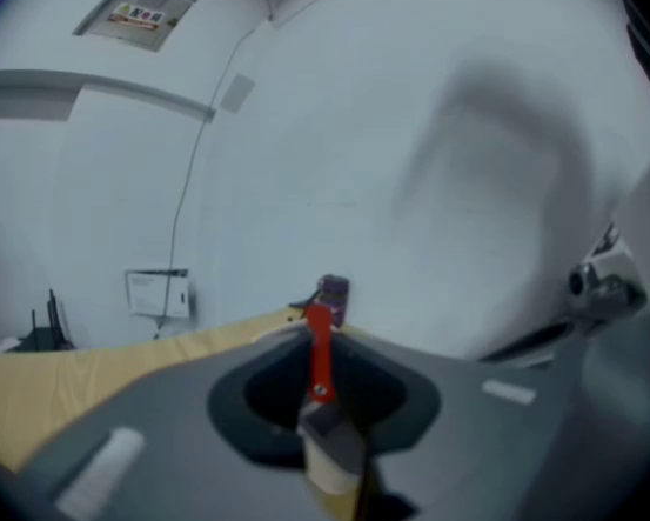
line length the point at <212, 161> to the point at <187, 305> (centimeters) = 67.7
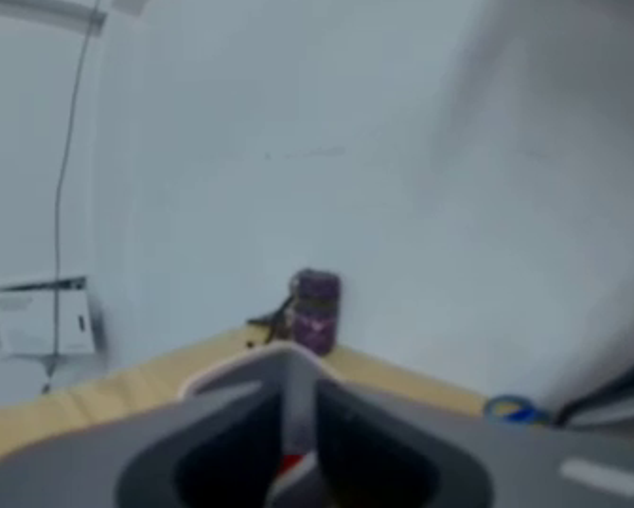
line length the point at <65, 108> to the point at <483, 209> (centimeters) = 98.1
